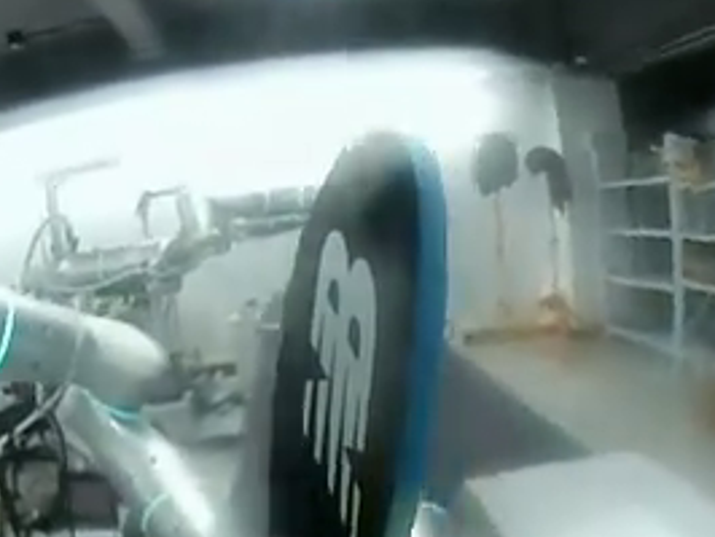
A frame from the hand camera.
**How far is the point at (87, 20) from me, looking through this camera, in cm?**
418.8

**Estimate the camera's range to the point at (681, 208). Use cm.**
371.2

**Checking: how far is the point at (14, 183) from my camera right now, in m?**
4.237

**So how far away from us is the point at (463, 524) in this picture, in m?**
0.738

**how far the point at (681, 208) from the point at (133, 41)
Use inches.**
173.9

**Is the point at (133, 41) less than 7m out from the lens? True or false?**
true

